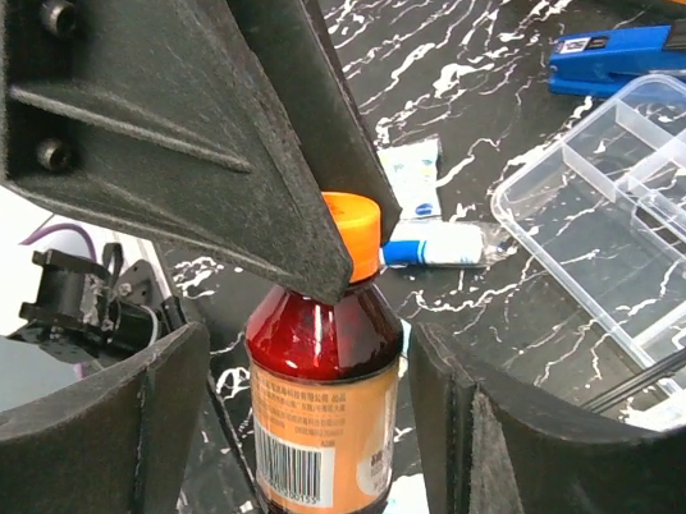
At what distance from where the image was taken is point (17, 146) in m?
0.106

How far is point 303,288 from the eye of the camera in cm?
11.5

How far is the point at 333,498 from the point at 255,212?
0.081 metres

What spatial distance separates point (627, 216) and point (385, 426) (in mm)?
306

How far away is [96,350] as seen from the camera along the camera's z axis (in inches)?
17.42

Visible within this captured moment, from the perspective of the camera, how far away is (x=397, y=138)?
487 millimetres

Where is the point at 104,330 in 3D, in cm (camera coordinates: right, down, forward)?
(-21.1, 6.5, 43.7)

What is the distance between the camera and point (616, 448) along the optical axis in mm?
45

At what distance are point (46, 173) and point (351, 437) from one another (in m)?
0.098

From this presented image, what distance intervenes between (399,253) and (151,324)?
262mm

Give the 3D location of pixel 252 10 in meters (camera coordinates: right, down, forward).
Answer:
(-0.023, -0.062, 0.129)

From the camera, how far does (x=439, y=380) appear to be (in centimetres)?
10.8

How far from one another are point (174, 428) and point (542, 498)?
3.17 inches

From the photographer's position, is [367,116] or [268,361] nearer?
[268,361]

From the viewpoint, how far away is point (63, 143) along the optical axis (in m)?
0.114

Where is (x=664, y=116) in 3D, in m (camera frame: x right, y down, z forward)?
(0.239, -0.104, 0.378)

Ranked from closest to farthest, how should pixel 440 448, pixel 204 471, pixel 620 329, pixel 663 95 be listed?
pixel 440 448 → pixel 620 329 → pixel 663 95 → pixel 204 471

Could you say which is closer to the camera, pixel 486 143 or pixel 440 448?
pixel 440 448

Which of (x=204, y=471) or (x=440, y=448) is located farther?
(x=204, y=471)

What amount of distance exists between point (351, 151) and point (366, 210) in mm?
21

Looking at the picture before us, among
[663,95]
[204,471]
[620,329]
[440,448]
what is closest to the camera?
[440,448]

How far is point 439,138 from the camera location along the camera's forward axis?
457mm

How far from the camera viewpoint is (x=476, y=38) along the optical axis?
19.41 inches
